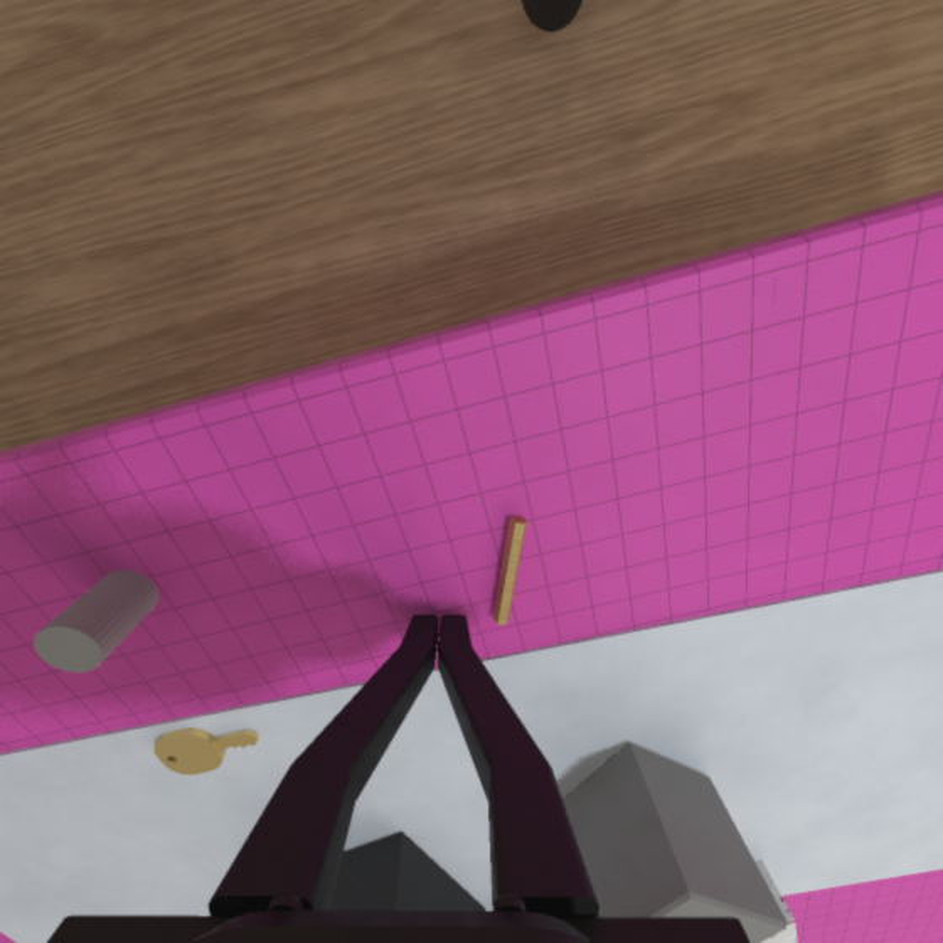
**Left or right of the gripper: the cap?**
Pretty sure it's left.

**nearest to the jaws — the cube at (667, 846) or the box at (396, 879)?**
It's the cube.

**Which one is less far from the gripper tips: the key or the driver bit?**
The driver bit.

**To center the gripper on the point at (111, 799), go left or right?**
Looks like left.

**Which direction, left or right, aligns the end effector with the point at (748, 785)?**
Right, no doubt.

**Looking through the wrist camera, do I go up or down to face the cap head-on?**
The answer is up.

